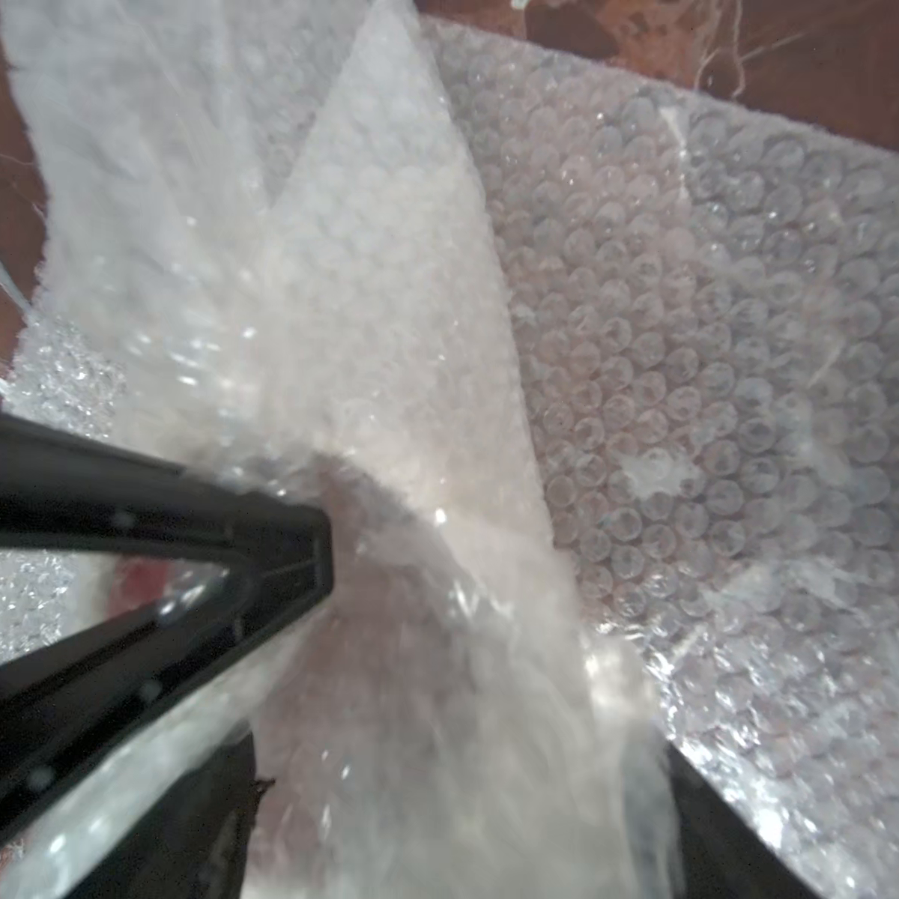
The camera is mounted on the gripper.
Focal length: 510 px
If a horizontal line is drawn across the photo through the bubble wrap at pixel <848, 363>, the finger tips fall below it.
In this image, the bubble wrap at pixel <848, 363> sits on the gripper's right.
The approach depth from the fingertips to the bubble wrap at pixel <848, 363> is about 7.5 cm.
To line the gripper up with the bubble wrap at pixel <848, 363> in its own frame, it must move 4.6 cm up.
